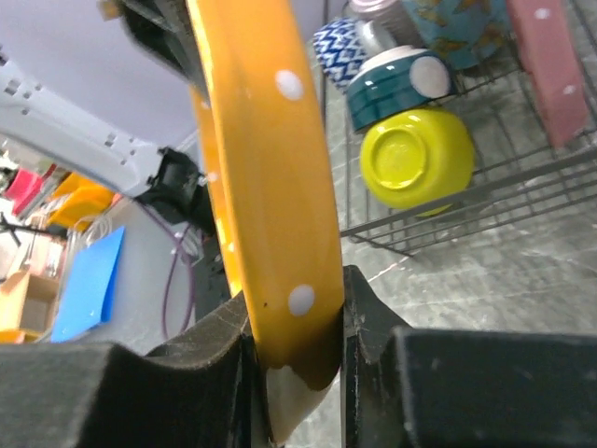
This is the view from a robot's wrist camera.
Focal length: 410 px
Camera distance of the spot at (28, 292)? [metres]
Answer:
2.332 m
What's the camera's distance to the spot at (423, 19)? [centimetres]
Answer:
40.9 cm
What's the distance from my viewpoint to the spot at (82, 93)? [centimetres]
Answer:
76.8 cm
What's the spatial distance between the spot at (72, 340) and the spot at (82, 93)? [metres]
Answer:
0.470 m
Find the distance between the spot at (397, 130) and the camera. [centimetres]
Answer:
36.4 cm
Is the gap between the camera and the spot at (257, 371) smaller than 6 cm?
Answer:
no
